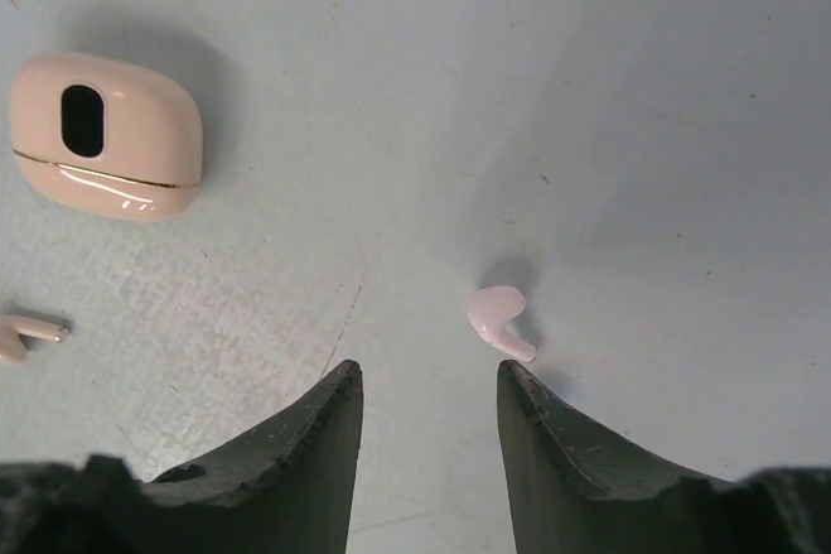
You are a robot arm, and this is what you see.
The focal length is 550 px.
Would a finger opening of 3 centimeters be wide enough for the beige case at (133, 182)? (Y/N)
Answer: N
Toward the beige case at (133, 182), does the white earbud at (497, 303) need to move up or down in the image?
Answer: up
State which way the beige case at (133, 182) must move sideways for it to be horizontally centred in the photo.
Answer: right
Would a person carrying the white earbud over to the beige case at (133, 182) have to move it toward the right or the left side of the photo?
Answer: left
